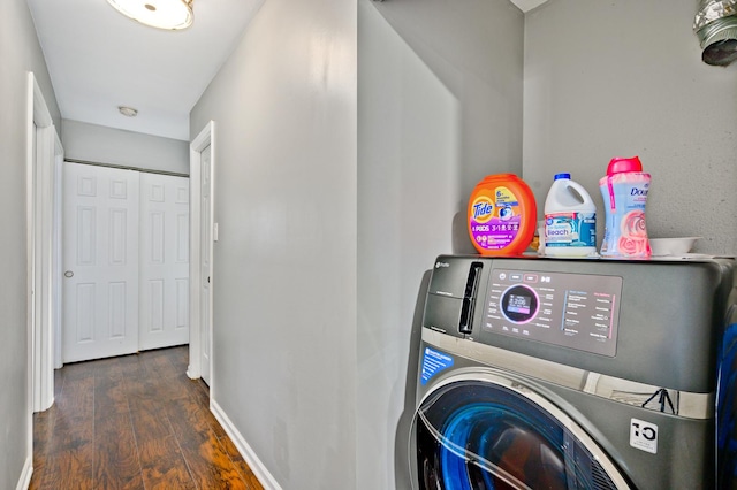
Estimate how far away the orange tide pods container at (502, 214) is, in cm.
113.0
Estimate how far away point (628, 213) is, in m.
0.946
